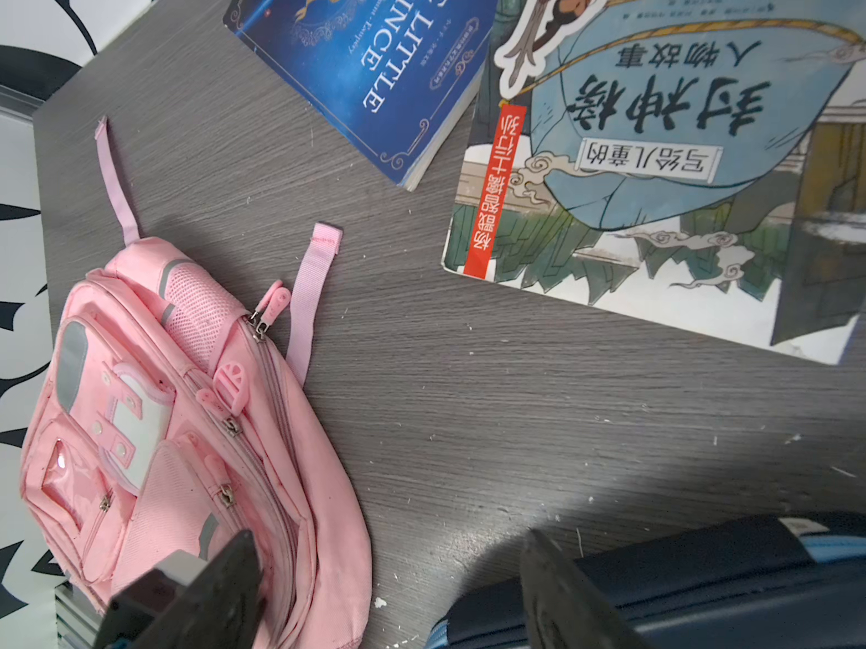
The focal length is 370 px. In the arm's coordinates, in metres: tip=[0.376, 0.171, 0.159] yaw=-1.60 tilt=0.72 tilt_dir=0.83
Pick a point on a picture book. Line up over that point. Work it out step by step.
Picture book: at (700, 144)
Going straight down, the gripper lands at: (526, 423)
Offset right in the image ≈ 0.075 m
Offset up in the image ≈ 0.127 m
Image right, in the arm's axes = (cos(yaw), sin(yaw)) = (cos(-1.60), sin(-1.60)) = (-0.029, -1.000)
Image up, in the arm's axes = (-sin(yaw), cos(yaw)) = (1.000, -0.029)
Move = offset right · image right + offset up · image up = 0.075 · (-0.029, -1.000) + 0.127 · (1.000, -0.029) = (0.125, -0.079) m
Target = tip + move = (0.376, 0.171) + (0.125, -0.079) = (0.501, 0.092) m
Length of the move = √(0.125² + (-0.079)²) = 0.148 m
Already lined up (within 0.02 m)? 0.148 ≥ 0.02, so no
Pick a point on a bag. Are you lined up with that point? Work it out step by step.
Bag: at (176, 444)
Going straight down, the gripper lands at: (526, 423)
Offset right in the image ≈ -0.251 m
Offset up in the image ≈ -0.034 m
Image right, in the arm's axes = (cos(yaw), sin(yaw)) = (cos(-1.60), sin(-1.60)) = (-0.029, -1.000)
Image up, in the arm's axes = (-sin(yaw), cos(yaw)) = (1.000, -0.029)
Move = offset right · image right + offset up · image up = -0.251 · (-0.029, -1.000) + (-0.034) · (1.000, -0.029) = (-0.027, 0.252) m
Target = tip + move = (0.376, 0.171) + (-0.027, 0.252) = (0.349, 0.423) m
Length of the move = √((-0.027)² + 0.252²) = 0.253 m
Lined up (within 0.02 m)? 0.253 ≥ 0.02, so no
